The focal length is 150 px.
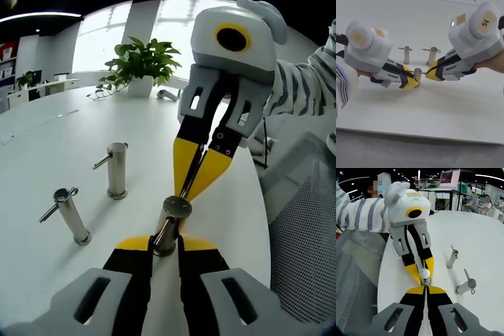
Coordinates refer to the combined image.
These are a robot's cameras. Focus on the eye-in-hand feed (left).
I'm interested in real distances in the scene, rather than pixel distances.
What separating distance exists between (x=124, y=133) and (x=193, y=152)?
243mm

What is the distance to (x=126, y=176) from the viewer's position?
202 mm

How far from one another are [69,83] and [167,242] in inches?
133.22

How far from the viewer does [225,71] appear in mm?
110

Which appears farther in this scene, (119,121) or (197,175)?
(119,121)

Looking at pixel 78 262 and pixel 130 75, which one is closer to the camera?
pixel 78 262

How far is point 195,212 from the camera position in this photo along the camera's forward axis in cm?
17.5

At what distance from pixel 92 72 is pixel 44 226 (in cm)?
371.6

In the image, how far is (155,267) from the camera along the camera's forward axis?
0.110 meters

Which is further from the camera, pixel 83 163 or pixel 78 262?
pixel 83 163

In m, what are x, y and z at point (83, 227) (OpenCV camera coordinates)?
(-0.073, 0.052, 0.106)

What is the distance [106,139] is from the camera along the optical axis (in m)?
0.280

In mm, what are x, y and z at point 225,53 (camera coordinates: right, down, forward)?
(47, -92, 85)

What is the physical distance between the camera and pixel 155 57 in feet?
1.953

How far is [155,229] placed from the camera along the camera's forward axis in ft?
0.476

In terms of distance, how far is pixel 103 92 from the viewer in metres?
0.714

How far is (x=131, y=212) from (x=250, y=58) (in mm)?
187
